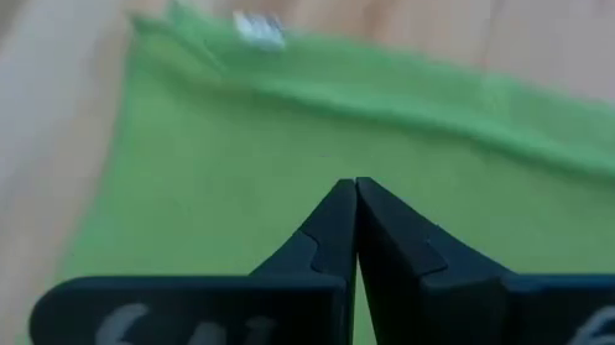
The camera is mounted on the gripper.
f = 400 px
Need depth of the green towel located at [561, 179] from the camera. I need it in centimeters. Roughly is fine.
Around 17 cm.
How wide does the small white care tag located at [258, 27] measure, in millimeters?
About 23 mm across.
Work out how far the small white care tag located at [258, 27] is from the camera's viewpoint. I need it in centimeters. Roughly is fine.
It's 20 cm away.
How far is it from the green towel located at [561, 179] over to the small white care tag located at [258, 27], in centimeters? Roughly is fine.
I get 15 cm.
